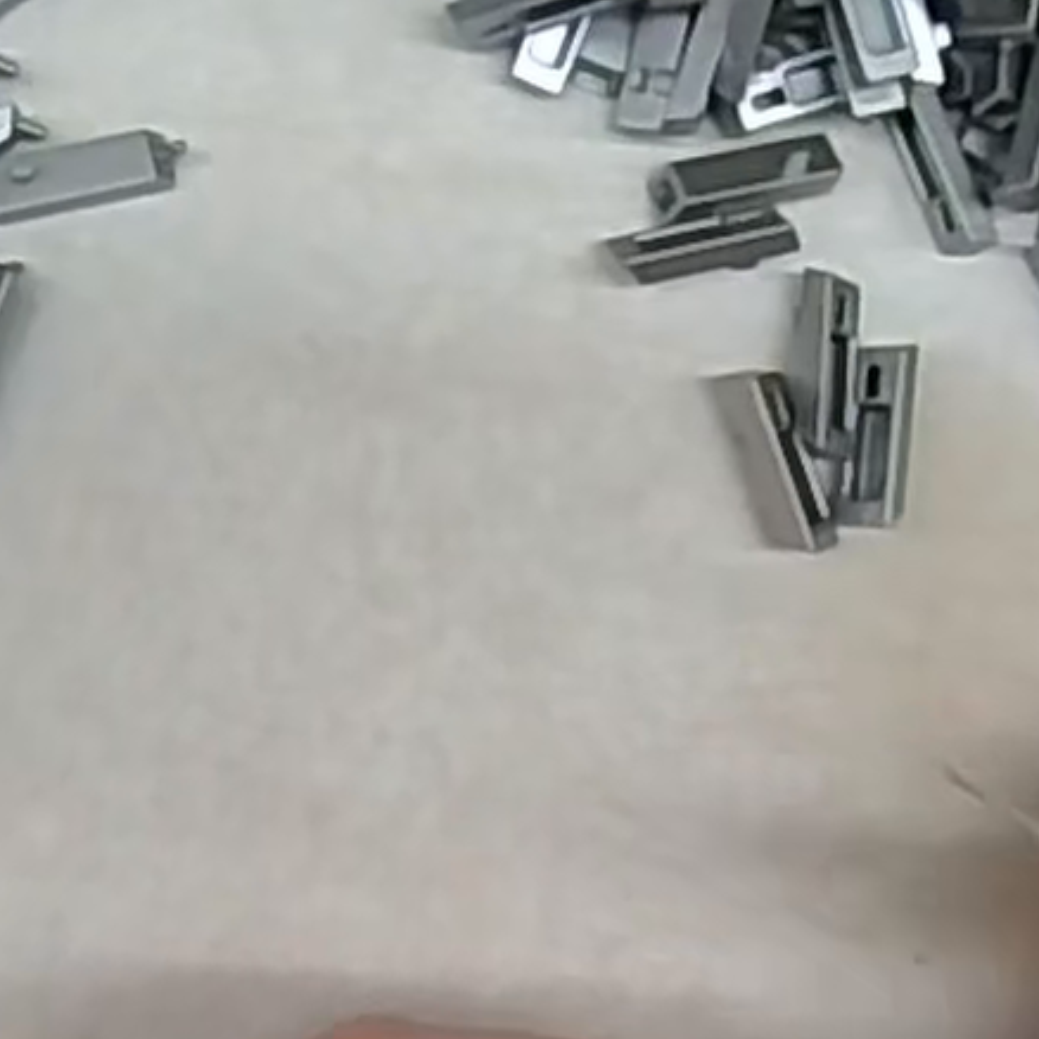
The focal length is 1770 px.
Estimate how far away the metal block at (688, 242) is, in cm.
23.2
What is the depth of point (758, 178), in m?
0.233
